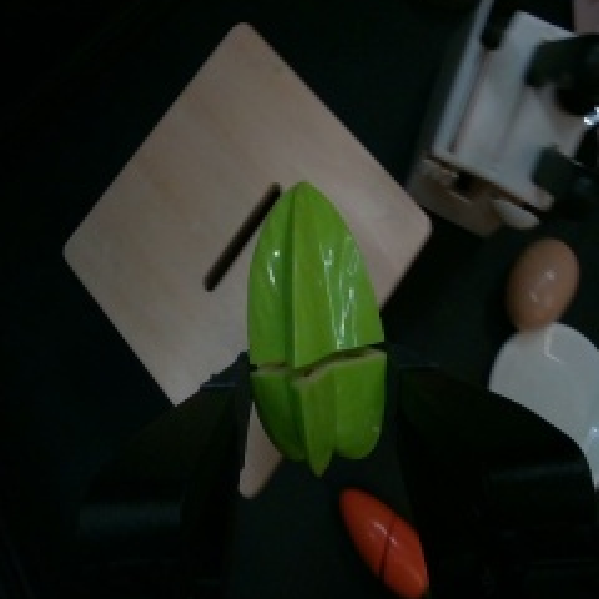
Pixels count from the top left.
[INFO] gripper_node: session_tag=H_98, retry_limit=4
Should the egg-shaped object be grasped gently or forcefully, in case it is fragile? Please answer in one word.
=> Gently
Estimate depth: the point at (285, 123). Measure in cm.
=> around 26.0 centimetres
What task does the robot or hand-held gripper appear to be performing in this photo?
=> The gripper appears to be picking up or moving a green toy fruit or vegetable above a tabletop.
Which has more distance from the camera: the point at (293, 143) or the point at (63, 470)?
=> the point at (63, 470)
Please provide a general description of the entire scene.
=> A dark gripper holds a glossy green toy fruit or vegetable with a visible split across it, above a dark surface. Beneath it lies a pale wooden board with a slot, and an orange-red toy piece rests nearby. A brown egg-shaped object, a white rounded item and a pale device with dark parts are on the right.
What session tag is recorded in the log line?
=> The recorded session tag is H_98.
